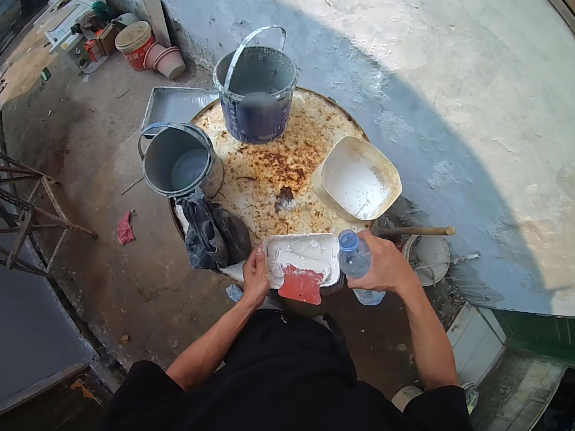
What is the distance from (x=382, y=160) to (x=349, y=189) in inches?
5.03

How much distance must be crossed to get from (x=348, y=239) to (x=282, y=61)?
1.423 feet

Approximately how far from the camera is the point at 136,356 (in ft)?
4.219

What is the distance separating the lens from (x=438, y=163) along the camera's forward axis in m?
0.886

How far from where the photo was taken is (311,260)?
56.2 cm

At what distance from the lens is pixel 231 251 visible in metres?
0.507

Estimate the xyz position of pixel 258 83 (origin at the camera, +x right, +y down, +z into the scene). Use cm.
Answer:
(-7.9, -36.0, 60.4)

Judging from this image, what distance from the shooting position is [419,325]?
34.6 centimetres

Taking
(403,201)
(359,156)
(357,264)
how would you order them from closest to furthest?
(357,264)
(359,156)
(403,201)

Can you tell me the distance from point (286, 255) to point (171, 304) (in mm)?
1215

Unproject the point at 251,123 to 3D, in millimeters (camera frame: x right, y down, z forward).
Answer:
(-82, -209, 532)

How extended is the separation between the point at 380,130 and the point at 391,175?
1.919 feet

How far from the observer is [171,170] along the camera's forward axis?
0.589m

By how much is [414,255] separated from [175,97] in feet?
5.667

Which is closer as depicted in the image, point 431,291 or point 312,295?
point 312,295

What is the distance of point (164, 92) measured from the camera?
1.047 meters

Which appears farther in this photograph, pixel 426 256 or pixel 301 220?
pixel 426 256

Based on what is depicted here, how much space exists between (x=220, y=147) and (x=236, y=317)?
0.426 metres

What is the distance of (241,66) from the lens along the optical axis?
1.772 feet

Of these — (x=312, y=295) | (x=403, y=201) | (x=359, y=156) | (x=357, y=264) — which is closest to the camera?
(x=357, y=264)

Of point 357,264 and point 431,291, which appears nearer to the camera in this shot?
point 357,264

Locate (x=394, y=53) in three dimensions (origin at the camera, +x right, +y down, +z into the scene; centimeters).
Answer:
(35.6, -53.7, 63.2)

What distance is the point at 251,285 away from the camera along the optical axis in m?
0.493
